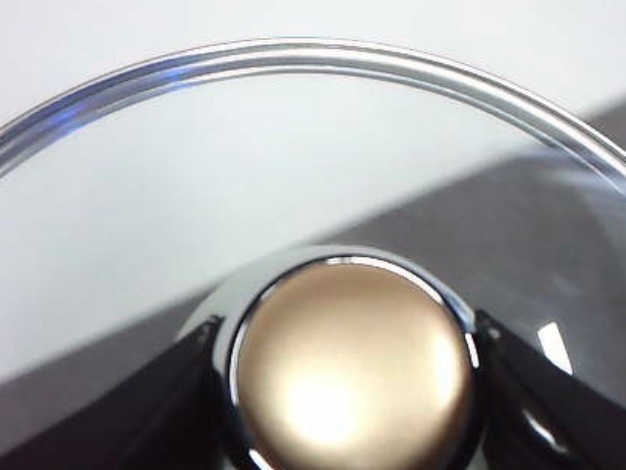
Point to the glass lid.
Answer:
(308, 57)

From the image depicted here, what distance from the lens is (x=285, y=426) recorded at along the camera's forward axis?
0.095 meters

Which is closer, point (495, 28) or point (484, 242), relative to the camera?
point (484, 242)

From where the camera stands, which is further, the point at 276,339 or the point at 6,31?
the point at 6,31

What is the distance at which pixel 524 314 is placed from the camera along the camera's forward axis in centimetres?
73.4

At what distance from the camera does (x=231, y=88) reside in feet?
2.567

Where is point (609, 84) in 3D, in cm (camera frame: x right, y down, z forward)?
(47.1, -23.8, 107.2)

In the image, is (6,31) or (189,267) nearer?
(6,31)

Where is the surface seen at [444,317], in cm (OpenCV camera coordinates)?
(2.0, 1.2, 10.5)

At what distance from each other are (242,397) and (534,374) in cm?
4.5

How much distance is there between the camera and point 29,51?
0.656 metres

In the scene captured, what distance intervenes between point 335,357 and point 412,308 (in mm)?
14

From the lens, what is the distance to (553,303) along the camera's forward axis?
73.6 centimetres

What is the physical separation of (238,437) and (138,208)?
2.407 ft

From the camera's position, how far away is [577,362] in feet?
2.206

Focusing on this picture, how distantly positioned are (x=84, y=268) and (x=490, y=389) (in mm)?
756

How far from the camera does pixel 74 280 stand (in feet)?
2.649

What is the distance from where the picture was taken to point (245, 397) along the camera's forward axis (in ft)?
0.320
